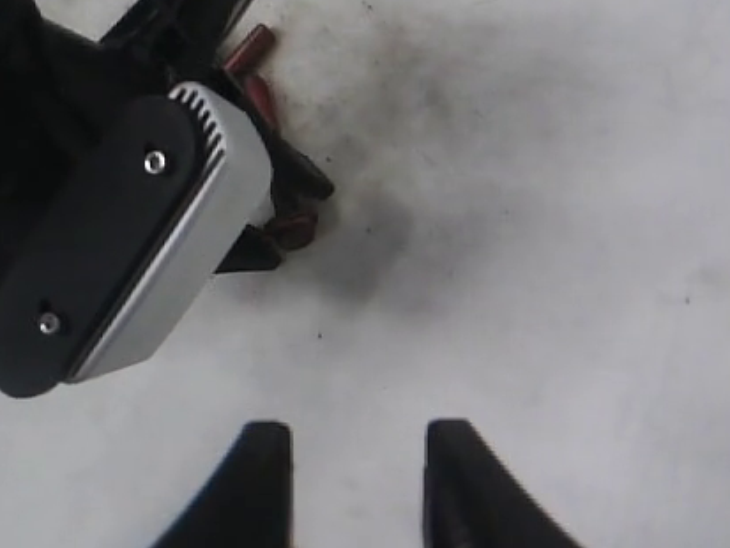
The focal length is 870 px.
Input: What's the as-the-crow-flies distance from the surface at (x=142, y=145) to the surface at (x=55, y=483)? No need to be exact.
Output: ~23 cm
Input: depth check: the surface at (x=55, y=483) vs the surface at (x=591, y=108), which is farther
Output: The surface at (x=55, y=483)
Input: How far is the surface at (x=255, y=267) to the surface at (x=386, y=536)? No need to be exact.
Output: ~11 cm
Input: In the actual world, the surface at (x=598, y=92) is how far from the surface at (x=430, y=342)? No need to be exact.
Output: ~11 cm
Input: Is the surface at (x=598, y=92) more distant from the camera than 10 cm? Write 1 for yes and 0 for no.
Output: 1
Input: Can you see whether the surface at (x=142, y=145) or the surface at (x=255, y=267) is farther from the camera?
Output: The surface at (x=255, y=267)
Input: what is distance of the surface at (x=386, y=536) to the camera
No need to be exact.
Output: ~31 cm
